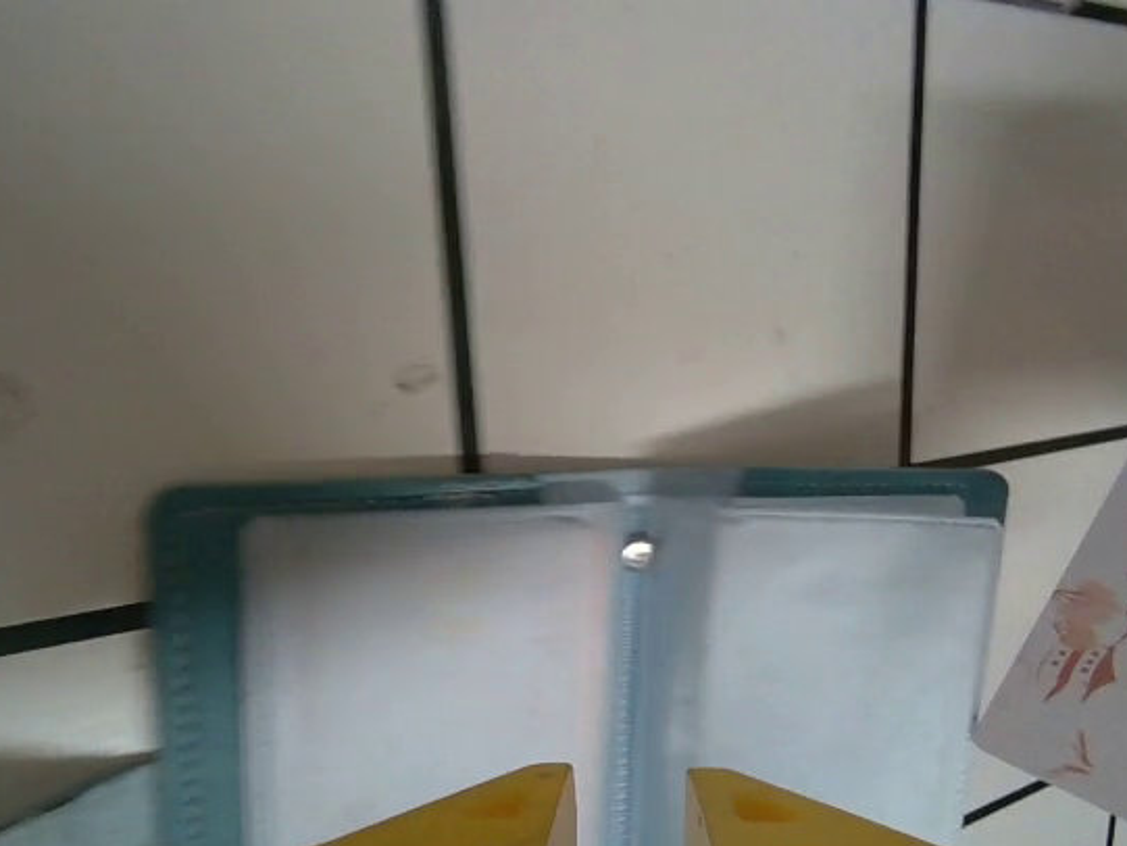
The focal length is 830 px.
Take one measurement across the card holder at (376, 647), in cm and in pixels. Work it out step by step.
True size ≈ 15.0 cm
Edges: (165, 748), (969, 720)
Apparent size = sqrt((969 - 165)^2 + (748 - 720)^2) = 804 px
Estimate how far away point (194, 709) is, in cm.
11.9
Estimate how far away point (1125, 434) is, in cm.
22.4
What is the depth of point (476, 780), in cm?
14.0
